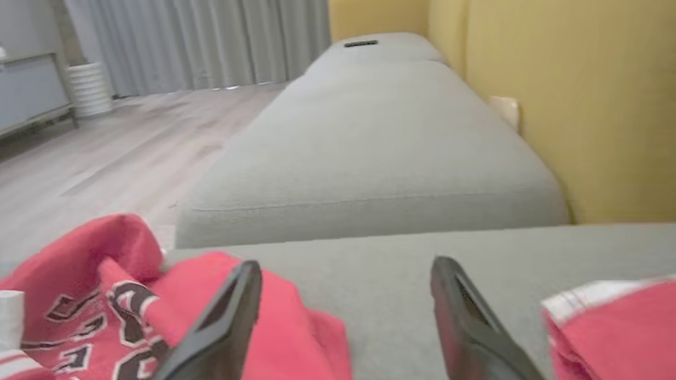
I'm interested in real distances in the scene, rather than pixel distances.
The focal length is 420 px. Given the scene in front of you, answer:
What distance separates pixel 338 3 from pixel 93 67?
183.2cm

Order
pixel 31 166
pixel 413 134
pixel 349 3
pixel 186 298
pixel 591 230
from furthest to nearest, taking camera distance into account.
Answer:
pixel 349 3 > pixel 31 166 > pixel 413 134 > pixel 591 230 > pixel 186 298

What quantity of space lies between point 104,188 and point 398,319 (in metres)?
1.763

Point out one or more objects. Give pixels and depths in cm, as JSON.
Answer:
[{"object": "garment", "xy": [93, 274], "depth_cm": 31.2}]

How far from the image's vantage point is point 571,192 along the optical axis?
1.903 ft

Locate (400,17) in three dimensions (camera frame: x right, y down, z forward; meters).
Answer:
(0.376, -1.033, 2.655)

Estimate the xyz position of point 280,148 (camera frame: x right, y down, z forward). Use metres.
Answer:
(-0.092, -0.066, 0.695)

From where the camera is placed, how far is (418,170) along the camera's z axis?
58.3cm

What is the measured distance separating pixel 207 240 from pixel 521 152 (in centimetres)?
47.5

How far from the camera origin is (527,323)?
0.812 ft

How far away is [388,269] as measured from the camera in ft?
1.072

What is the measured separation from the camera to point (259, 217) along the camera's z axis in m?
0.571

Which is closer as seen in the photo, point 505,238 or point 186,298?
point 186,298

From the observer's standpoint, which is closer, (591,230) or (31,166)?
(591,230)

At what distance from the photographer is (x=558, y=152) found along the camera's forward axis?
63.0 cm

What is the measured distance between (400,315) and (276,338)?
0.296 feet

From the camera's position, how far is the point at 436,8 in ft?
7.204

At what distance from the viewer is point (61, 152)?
7.731 feet
